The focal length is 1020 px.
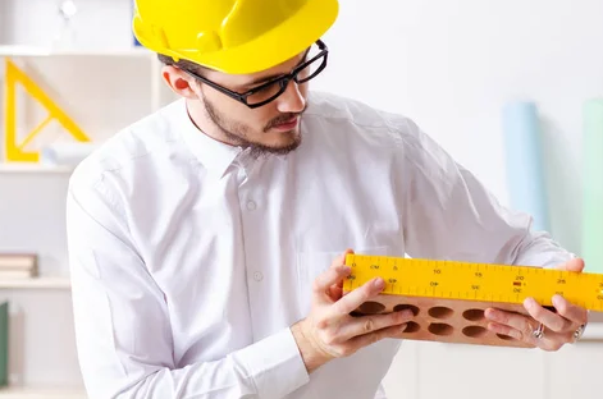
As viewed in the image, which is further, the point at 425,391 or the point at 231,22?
the point at 425,391

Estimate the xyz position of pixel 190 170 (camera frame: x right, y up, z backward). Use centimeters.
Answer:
(-19, 5, -169)

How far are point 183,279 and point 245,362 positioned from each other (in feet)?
0.62

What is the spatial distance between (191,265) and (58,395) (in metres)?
2.06

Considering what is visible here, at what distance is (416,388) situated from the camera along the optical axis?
3231mm

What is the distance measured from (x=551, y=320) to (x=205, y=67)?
2.12ft

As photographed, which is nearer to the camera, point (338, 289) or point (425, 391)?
point (338, 289)

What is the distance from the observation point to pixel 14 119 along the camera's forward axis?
139 inches

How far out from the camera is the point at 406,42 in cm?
360

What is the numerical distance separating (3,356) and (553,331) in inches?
101

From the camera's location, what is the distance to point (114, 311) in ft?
5.25

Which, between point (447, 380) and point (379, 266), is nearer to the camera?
point (379, 266)

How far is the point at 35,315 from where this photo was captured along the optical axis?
12.3 feet

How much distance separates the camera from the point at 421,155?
179 cm

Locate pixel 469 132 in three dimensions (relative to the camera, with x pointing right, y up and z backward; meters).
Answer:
(0.60, 0.24, -3.61)

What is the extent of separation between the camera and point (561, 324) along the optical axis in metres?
1.49

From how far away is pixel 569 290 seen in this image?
4.92ft

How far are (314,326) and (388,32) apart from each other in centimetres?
228

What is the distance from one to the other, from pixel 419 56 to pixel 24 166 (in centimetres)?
142

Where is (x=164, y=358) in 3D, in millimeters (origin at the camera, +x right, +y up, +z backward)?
(-222, -258, -1649)

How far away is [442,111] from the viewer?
3.61m
